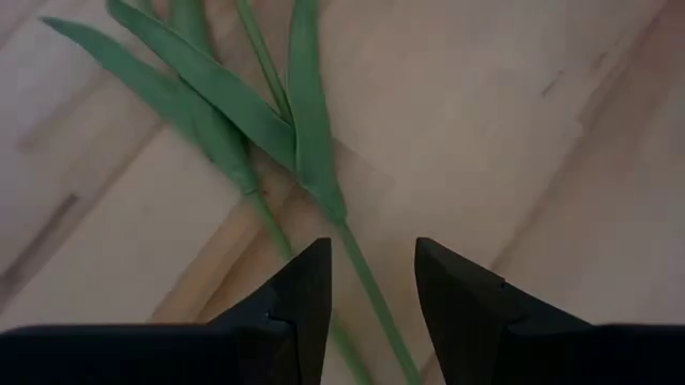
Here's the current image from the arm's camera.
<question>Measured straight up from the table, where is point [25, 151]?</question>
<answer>about 0 millimetres</answer>
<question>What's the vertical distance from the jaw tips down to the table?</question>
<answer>about 25 millimetres</answer>
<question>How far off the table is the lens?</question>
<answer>about 136 millimetres</answer>
